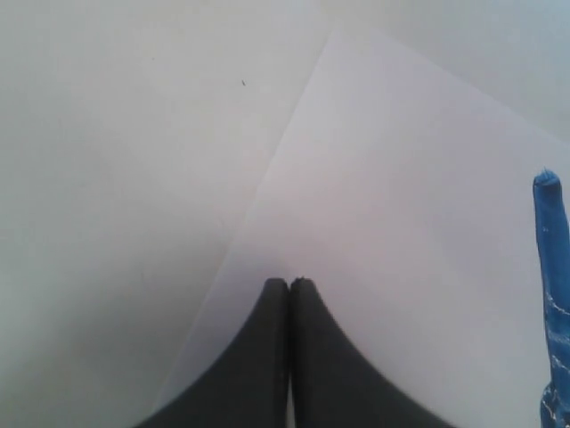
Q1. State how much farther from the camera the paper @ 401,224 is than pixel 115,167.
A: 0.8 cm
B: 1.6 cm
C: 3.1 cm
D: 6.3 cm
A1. C

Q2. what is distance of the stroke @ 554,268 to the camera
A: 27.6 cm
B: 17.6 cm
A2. B

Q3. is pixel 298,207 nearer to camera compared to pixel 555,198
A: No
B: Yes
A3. B

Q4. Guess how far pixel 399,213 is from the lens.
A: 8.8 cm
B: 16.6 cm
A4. B

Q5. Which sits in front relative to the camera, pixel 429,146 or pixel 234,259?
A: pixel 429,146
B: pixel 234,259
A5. B

